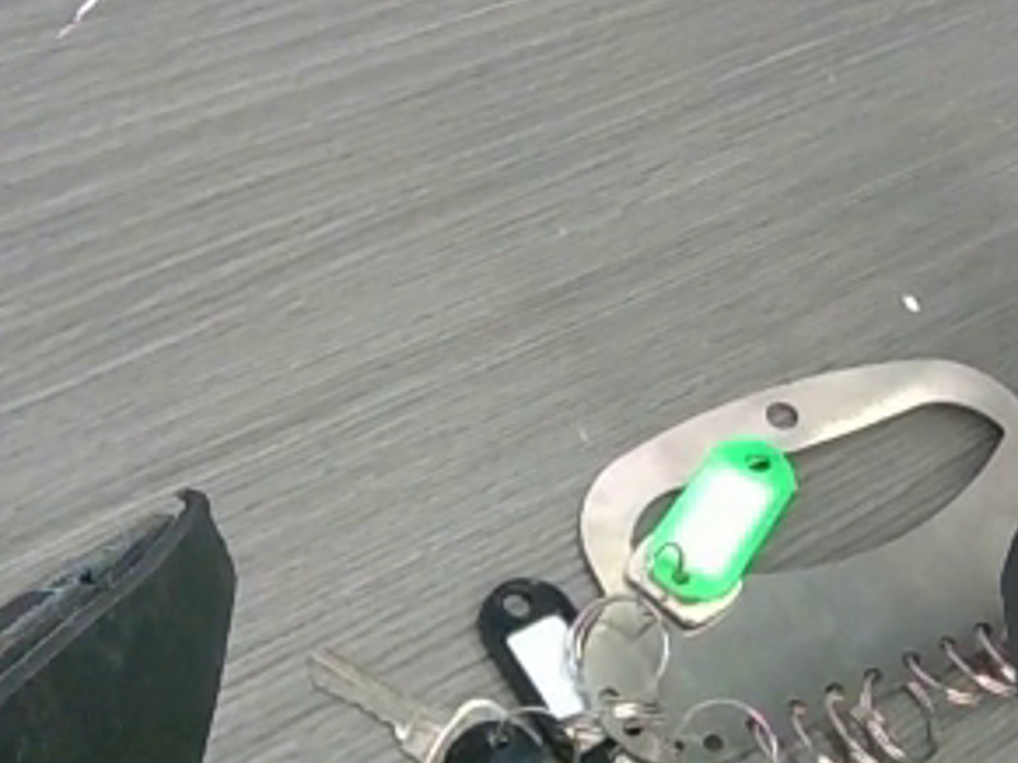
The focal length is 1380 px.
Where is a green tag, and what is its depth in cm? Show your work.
Position in the image: (718, 523)
Edges: (684, 492), (761, 547)
Size in the image = sqrt((761 - 684)**2 + (547 - 492)**2) = 95 px
True size ~ 2.2 cm
Depth = focal length * true size / size in the image = 1380 * 2.2 / 95 = 32.0 cm
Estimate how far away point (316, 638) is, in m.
0.292
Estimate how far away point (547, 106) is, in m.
0.385
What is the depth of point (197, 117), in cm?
36.1
